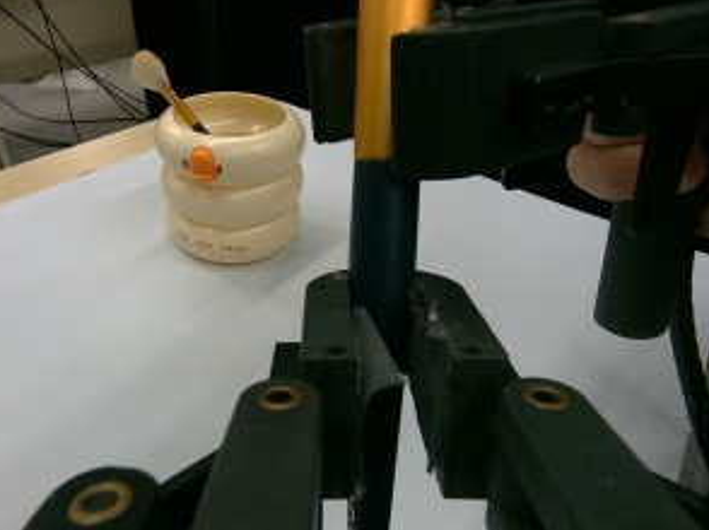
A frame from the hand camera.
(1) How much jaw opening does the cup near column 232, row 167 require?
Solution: About 9.7 cm.
